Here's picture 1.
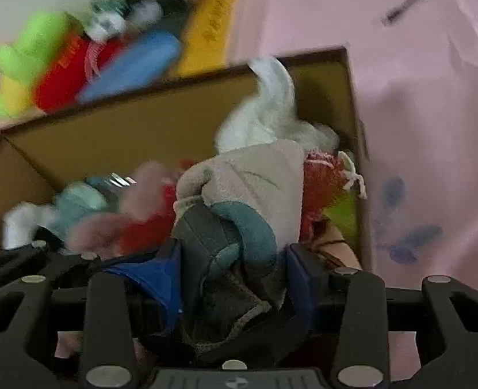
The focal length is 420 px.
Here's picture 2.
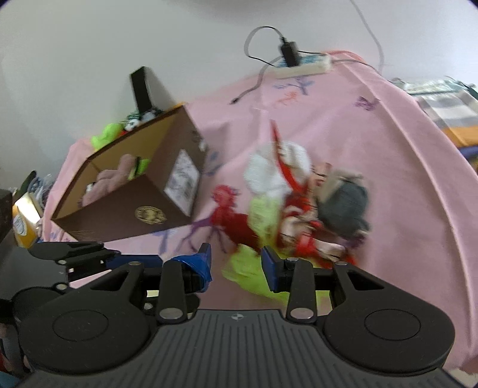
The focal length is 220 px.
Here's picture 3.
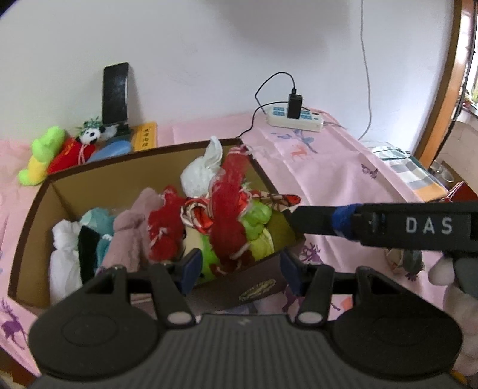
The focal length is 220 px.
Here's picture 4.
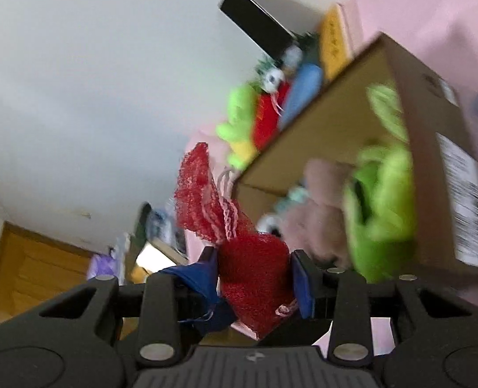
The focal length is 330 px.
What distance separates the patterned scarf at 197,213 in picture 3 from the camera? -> 23.2cm.
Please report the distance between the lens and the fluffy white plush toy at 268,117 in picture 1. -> 26.0cm.
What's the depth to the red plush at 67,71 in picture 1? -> 53.0cm.
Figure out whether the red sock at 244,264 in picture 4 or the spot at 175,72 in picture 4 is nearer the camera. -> The red sock at 244,264 in picture 4.
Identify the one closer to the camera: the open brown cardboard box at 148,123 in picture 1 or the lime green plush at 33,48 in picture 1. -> The open brown cardboard box.
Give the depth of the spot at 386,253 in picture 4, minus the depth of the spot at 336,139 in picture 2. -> -11.0cm.
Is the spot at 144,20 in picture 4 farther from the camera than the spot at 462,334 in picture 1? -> Yes.
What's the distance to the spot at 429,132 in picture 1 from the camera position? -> 32.2cm.
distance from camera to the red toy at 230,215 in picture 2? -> 25.4cm.
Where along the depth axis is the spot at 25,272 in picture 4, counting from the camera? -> 214.4cm.
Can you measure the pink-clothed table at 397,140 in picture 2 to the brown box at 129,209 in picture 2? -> 40.9cm.
